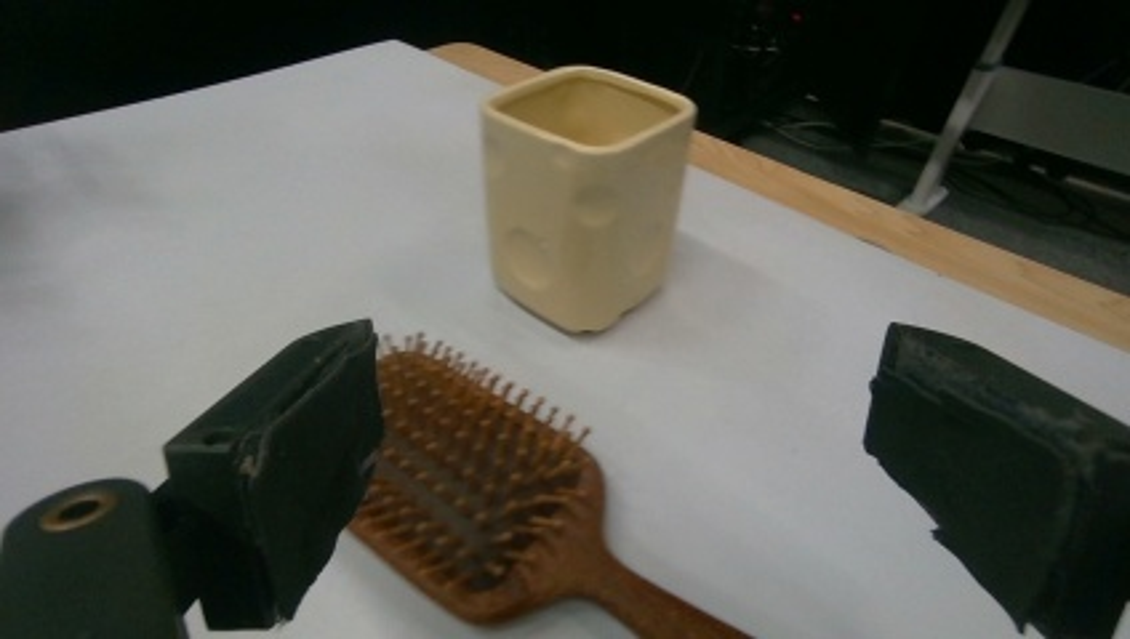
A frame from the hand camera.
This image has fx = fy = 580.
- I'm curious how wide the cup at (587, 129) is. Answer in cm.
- About 9.5 centimetres
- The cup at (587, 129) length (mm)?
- About 134 millimetres
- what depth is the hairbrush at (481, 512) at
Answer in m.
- About 0.205 metres
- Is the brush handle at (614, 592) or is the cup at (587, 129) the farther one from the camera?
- The cup
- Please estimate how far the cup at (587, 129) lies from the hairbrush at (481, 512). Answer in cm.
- About 21.1 centimetres
